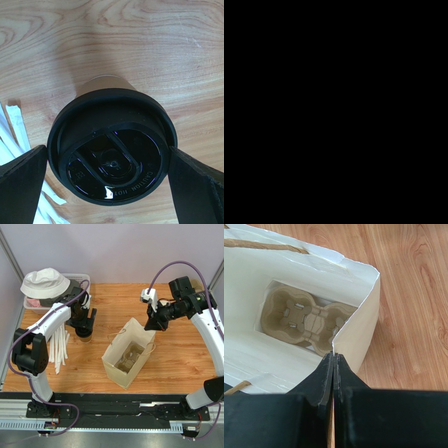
I need the distance from the fingertips to the takeout coffee @ 111,147. Tell me briefly. -> Around 0.7 inches to the takeout coffee @ 111,147.
